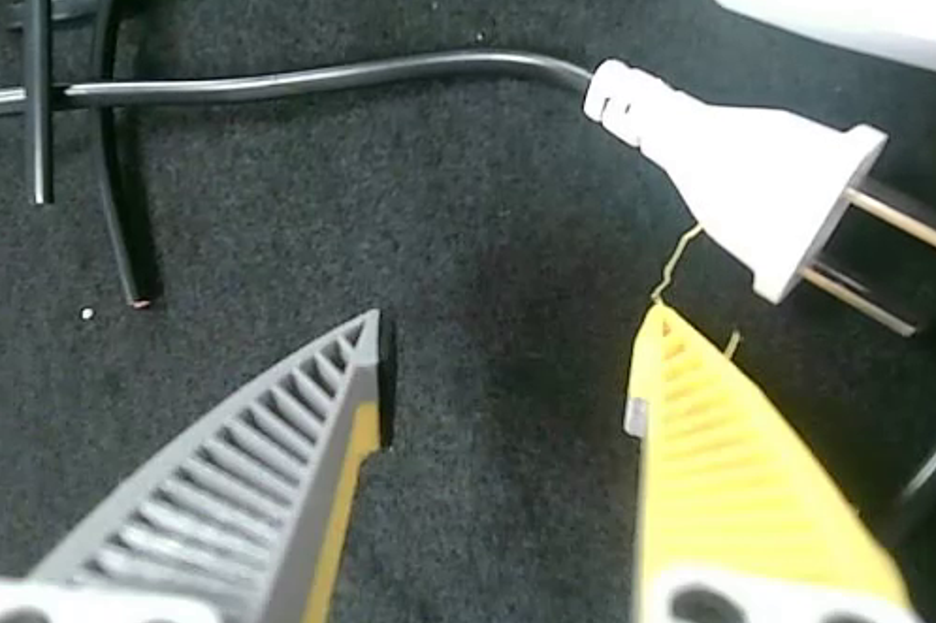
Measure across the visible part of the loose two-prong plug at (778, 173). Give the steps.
Actual size ≈ 2.1 cm
Edges: (753, 273), (794, 115)
Size in pixels = √((794 - 753)² + (273 - 115)²) = 163 px
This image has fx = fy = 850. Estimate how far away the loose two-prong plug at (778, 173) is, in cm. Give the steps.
Depth = focal length × actual size / size in pixels = 850 × 2.1 / 163 = 11.0 cm
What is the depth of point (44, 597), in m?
0.074
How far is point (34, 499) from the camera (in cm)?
16.7
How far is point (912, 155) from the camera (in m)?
0.117
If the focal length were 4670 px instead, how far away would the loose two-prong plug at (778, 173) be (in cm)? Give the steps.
Depth = focal length × actual size / size in pixels = 4670 × 2.1 / 163 = 60.2 cm
